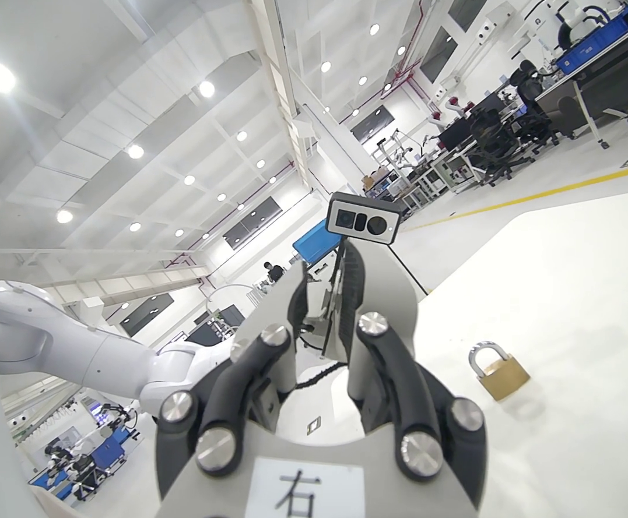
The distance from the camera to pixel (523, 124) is 3.77 meters.
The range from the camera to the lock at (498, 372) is 0.28 meters.
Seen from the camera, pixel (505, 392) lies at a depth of 0.28 meters.
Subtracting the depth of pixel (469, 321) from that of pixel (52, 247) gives 3.98 meters.
